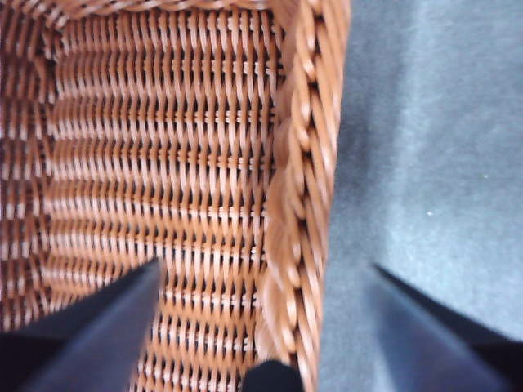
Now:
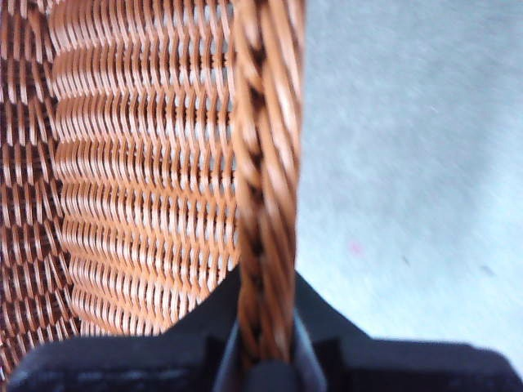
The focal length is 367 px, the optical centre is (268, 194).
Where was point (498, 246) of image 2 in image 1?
out of view
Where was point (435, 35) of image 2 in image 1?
[437, 89]
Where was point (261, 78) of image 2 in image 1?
moved
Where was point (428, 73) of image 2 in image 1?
[427, 150]
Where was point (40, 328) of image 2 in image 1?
out of view
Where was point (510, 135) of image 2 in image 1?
out of view
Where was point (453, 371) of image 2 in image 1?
on the gripper
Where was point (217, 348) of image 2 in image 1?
on the gripper
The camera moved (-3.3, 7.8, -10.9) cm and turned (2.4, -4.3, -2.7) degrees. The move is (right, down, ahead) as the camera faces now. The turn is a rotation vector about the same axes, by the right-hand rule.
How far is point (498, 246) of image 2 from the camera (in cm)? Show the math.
In image 1: out of view, so can't triangulate
Depth ~ 25.8 cm
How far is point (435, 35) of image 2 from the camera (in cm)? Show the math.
In image 1: (437, 89)
Lens distortion: small
With the camera's turn undone = (437, 89) rotated by (-2.4, 4.3, 2.7) degrees = (474, 111)
Parallax in y = 111 - 35 = 76 px
Pixels from centre = 111 - 194 = -83 px
Depth = (focal length * move down - pixels from centre * move ahead) / parallax = (367 * 7.8 - (-83) * (-10.9)) / 76 = (2862.6 - 904.7) / 76 = 1957.9 / 76 = 25.8 cm
